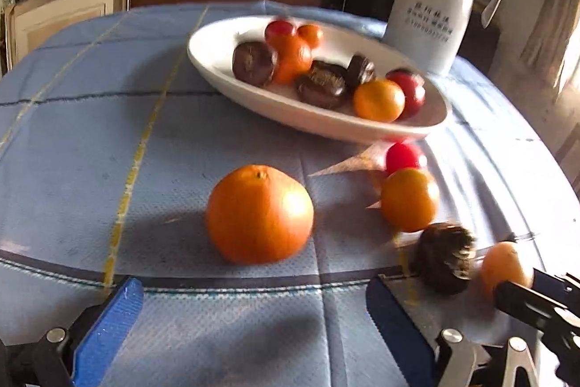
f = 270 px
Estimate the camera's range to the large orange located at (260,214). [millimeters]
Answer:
Approximately 103 mm.
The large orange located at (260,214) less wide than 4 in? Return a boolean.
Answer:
True
